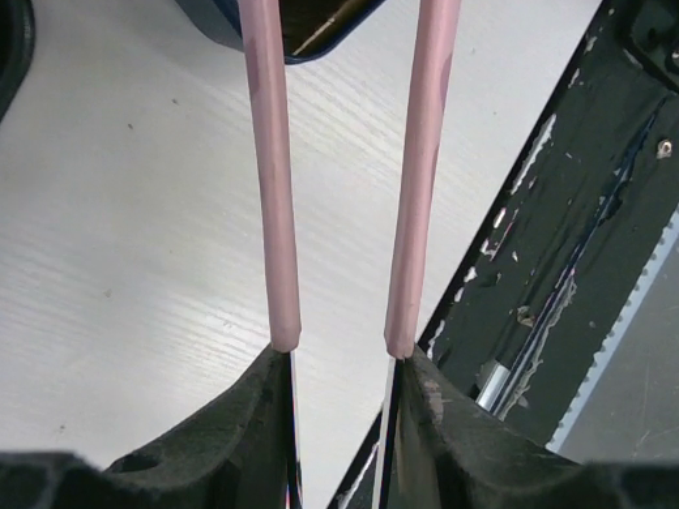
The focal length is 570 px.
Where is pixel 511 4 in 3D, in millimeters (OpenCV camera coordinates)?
(84, -122, 277)

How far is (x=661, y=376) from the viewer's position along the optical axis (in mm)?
369

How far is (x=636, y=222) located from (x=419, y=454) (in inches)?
11.93

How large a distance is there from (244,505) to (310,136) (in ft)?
0.680

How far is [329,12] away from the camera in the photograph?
19.1 centimetres

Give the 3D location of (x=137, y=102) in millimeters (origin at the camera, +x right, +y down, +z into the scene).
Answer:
(-80, -61, 229)

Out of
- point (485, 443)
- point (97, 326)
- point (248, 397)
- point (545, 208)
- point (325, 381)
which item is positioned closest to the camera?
point (485, 443)

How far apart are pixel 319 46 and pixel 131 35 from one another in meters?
0.080

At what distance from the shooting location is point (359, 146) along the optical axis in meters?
0.266

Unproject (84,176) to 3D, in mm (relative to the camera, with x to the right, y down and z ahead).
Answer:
(-102, -31, 228)

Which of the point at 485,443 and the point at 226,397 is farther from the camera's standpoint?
the point at 226,397

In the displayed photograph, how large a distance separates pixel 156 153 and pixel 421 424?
0.604 feet

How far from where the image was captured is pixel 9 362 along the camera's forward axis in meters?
0.232

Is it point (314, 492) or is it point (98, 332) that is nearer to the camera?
point (98, 332)

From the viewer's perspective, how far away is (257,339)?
26.8 centimetres

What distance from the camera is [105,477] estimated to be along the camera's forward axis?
0.037 meters

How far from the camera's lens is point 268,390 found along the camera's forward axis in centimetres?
10.3

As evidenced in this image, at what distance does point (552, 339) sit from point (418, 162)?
257 mm

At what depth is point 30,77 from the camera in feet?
0.703

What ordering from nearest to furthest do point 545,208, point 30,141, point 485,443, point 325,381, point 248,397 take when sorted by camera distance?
point 485,443, point 248,397, point 30,141, point 325,381, point 545,208

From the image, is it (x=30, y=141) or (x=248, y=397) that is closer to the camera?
(x=248, y=397)

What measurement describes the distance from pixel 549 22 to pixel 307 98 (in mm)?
134

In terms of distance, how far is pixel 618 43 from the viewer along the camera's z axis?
11.91 inches
